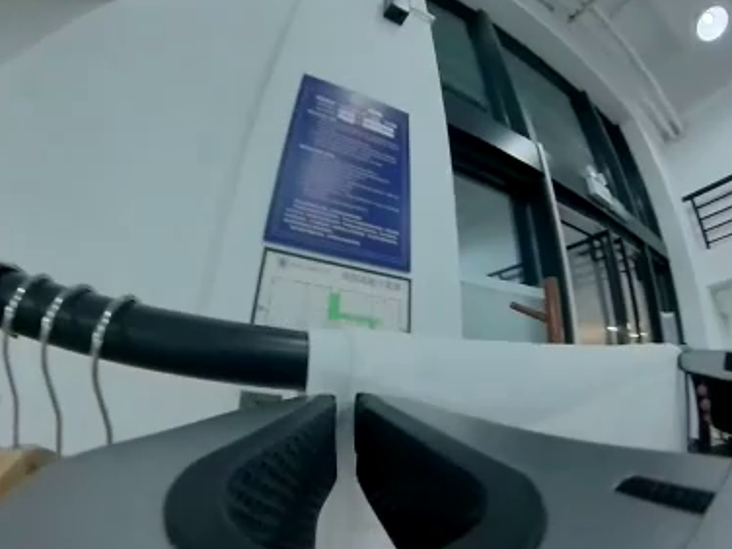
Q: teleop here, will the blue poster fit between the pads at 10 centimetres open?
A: no
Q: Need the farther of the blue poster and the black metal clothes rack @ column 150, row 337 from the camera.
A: blue poster
